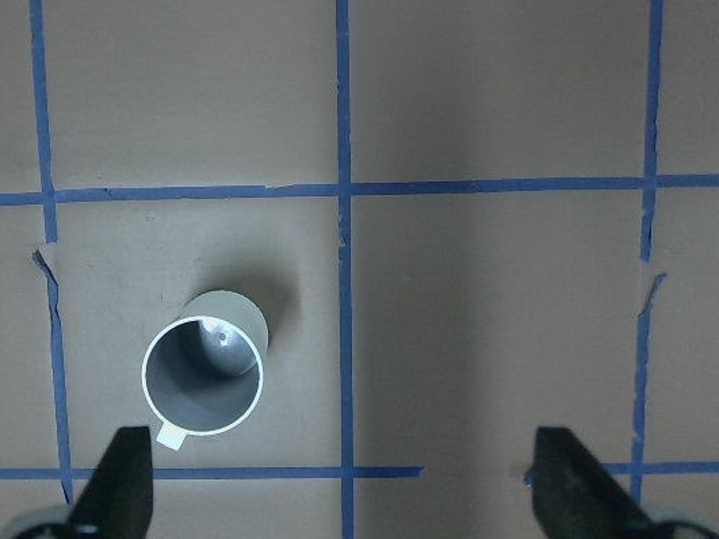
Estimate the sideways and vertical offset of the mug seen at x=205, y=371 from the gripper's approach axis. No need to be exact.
8 cm to the left, 11 cm down
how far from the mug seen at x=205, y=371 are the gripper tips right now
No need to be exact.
about 37 cm
